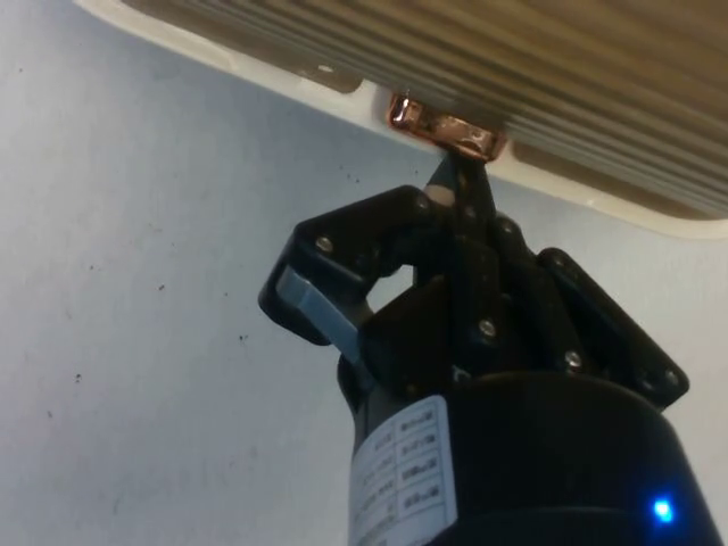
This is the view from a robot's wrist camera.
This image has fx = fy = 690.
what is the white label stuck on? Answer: the black robot hand's wrist
Figure out whether the surface at (676, 258) or the surface at (245, 109) is nearer the camera. Answer: The surface at (245, 109)
depth from camera for the copper handle near (447, 129) Answer: Around 9.8 in
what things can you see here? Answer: black robot hand, ribbed wood-look lid, shiny copper handle, cream rim, pale surface
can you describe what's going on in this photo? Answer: a black robotic hand with jointed fingers is reaching toward a shiny copper piece at the edge of a ribbed, wood-look object with a cream rim. it's all over a pale grey surface with small dark specks. a blue light glows on the hand's wrist, next to a white printed label.
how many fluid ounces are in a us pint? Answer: there are 16 us fluid ounces in a us pint.
depth from camera for the surface at (50, 91) Answer: Around 14.2 in
